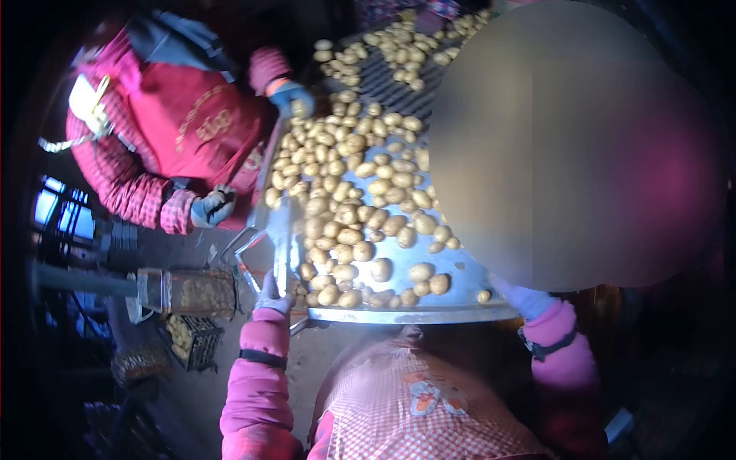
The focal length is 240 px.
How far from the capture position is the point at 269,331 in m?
0.34

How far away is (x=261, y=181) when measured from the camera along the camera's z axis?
0.52 meters

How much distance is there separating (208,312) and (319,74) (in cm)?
147.0

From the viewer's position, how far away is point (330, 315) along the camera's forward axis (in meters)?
0.46

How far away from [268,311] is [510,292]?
412 mm

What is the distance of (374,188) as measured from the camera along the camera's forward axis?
1.656 ft

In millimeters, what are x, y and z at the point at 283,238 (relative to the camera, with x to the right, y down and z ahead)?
(-207, -8, 458)

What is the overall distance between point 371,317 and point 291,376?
1119 mm

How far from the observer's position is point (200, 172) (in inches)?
16.73

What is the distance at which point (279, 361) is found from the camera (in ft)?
1.08

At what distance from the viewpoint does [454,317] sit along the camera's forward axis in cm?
41.9

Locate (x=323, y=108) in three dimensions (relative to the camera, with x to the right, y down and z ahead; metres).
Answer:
(-0.170, -0.379, 0.571)

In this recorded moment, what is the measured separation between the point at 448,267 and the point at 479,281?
76mm

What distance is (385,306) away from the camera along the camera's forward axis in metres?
0.47

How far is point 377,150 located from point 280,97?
27.6 cm

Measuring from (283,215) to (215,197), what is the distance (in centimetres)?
15.9

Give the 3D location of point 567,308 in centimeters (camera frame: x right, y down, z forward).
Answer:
(27.3, 9.8, 26.2)

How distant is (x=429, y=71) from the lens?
1.824 ft
